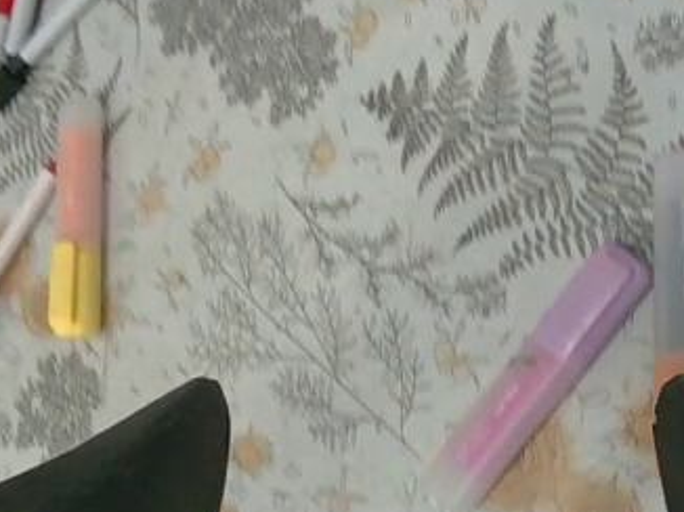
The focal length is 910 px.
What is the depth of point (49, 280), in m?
0.452
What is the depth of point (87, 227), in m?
0.433
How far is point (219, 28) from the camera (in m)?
0.430
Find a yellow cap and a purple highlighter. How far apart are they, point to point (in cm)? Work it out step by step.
Yellow cap: pixel (74, 280), depth: about 42.5 cm
Purple highlighter: pixel (605, 290), depth: about 32.4 cm
Gap in the image plane: about 23.1 cm
Depth gap = 42.5 - 32.4 = 10.1 cm
Distance = sqrt(gap in the image plane^2 + depth gap^2) = sqrt(23.1^2 + 10.1^2) = 25.2 cm
